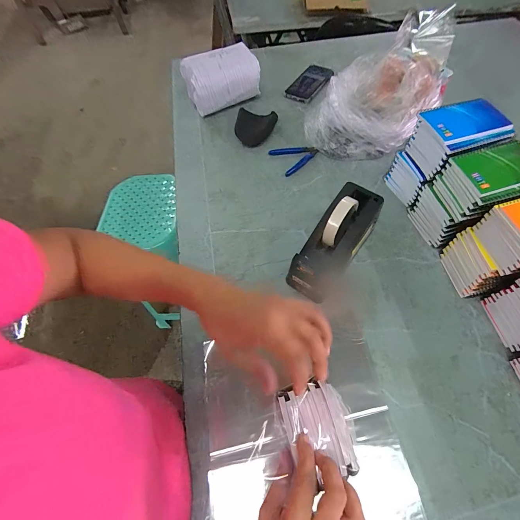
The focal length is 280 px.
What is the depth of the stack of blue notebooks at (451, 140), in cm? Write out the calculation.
Edges: (385, 184), (497, 108)
Real span ≈ 25.8 cm
Apparent span = sqrt((497 - 385)^2 + (184 - 108)^2) = 135 px
Depth = focal length * real span / apparent span = 280 * 25.8 / 135 = 53.5 cm
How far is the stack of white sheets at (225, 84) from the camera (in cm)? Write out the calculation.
Edges: (187, 90), (260, 65)
Real span ≈ 19.9 cm
Apparent span = sqrt((260 - 187)^2 + (90 - 65)^2) = 77 px
Depth = focal length * real span / apparent span = 280 * 19.9 / 77 = 72.4 cm
